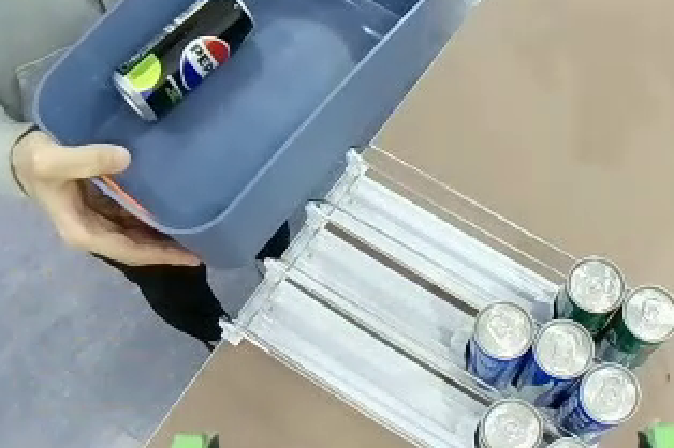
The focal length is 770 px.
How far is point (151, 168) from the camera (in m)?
0.604
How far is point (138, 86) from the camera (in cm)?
58.5
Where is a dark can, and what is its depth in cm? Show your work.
Location: (565, 348)
Endpoints: (531, 352), (582, 374)
Size in pixels = √((582 − 531)² + (374 − 352)²) = 56 px
Physical size ≈ 4.6 cm
Distance = focal length × physical size ÷ size in pixels = 770 × 4.6 ÷ 56 = 63.2 cm
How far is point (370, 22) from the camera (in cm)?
66.8
